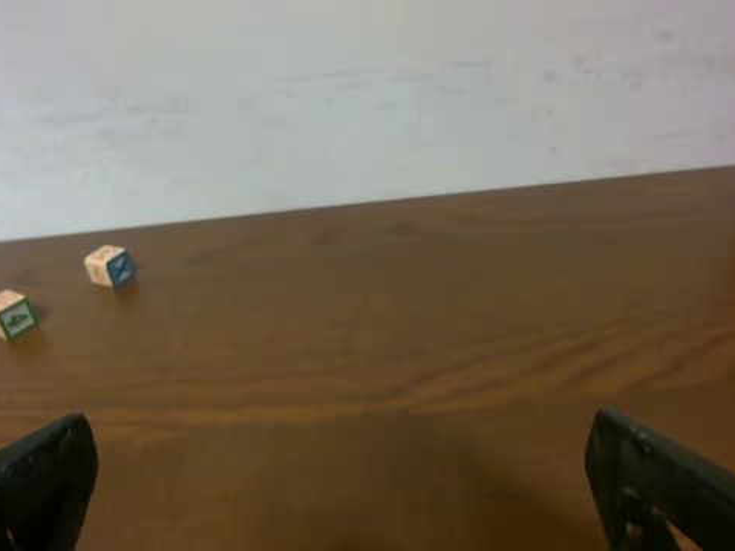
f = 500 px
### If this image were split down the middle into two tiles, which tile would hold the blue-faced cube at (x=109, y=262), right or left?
left

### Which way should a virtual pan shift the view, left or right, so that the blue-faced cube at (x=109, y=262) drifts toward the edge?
right

